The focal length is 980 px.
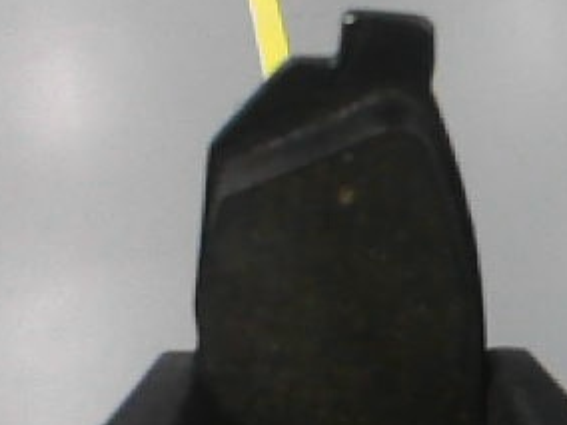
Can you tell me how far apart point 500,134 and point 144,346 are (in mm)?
706

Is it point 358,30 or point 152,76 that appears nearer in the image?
point 358,30

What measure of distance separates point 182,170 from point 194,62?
0.982 ft

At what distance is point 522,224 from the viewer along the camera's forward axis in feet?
4.947

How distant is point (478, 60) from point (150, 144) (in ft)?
2.058

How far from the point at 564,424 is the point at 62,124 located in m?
1.690

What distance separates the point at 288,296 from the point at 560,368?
1268 mm

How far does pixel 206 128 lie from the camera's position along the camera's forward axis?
165.5cm

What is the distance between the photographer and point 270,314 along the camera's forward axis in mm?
119

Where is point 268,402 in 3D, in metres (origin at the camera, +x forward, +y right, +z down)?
(0.122, -0.002, 0.023)

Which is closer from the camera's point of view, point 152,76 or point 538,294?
point 538,294

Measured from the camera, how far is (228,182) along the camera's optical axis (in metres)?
0.120

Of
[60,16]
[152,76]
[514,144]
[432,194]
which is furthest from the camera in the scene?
[60,16]

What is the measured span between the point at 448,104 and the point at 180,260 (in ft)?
1.731

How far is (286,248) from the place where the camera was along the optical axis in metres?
0.119

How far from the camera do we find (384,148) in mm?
114

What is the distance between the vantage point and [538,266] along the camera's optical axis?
4.740ft

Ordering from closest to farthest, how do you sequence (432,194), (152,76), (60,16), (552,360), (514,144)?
(432,194) → (552,360) → (514,144) → (152,76) → (60,16)

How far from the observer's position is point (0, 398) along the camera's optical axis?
1333 millimetres

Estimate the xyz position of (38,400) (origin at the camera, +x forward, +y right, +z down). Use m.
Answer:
(1.326, -0.318, 0.245)

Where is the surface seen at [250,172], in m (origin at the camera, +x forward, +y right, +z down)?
(0.120, -0.004, -0.005)

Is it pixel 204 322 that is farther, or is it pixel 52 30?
pixel 52 30

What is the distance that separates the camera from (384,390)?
0.389 ft
